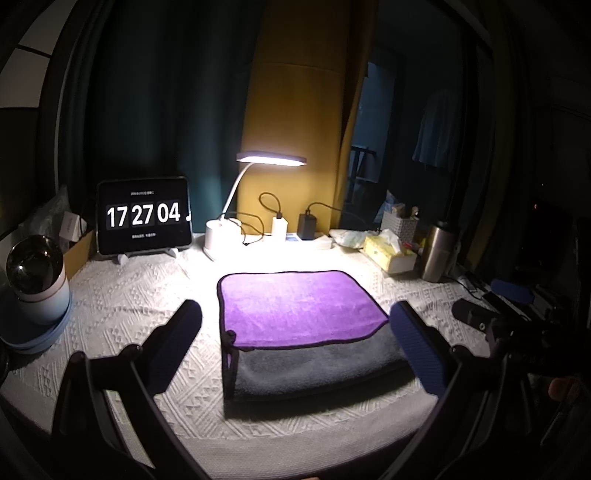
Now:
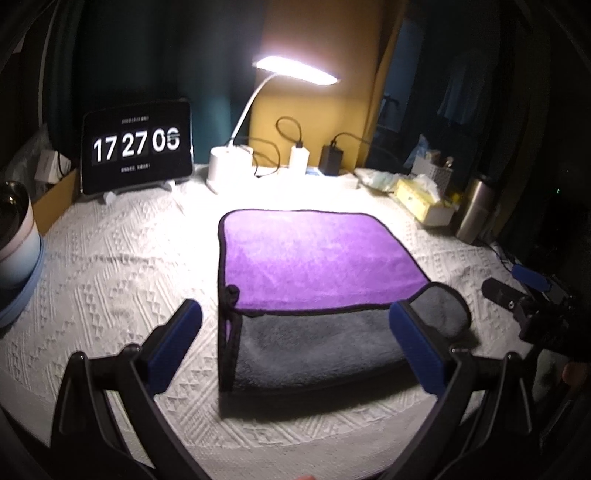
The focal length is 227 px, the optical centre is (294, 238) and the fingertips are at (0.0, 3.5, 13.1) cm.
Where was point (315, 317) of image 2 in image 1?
[293, 350]
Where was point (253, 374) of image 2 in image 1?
[247, 385]
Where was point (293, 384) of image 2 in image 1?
[275, 392]
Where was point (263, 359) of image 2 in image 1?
[255, 377]
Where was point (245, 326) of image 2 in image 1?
[241, 357]
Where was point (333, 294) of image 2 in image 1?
[307, 334]
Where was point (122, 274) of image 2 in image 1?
[144, 322]
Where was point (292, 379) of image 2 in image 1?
[275, 389]
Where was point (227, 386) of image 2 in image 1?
[230, 395]
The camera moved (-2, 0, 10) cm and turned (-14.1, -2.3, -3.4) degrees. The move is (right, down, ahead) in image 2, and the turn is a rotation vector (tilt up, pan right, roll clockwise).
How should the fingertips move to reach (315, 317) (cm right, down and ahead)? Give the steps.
In image 1: (293, 350)
Lens distortion: too large to triangulate
Depth ≈ 22.9 cm
Right of the camera ≈ 2.3 cm
Down from the camera ≈ 8.3 cm
Offset = (right, down, depth) - fingertips = (2.3, 8.3, 22.9) - (0.0, 3.5, 13.1) = (2.3, 4.8, 9.8) cm
Between the fingers? no
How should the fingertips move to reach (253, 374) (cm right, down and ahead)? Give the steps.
In image 1: (247, 385)
Lens distortion: too large to triangulate
Depth ≈ 15.5 cm
Right of the camera ≈ -3.2 cm
Down from the camera ≈ 10.8 cm
Offset = (right, down, depth) - fingertips = (-3.2, 10.8, 15.5) - (0.0, 3.5, 13.1) = (-3.2, 7.3, 2.4) cm
Between the fingers? no
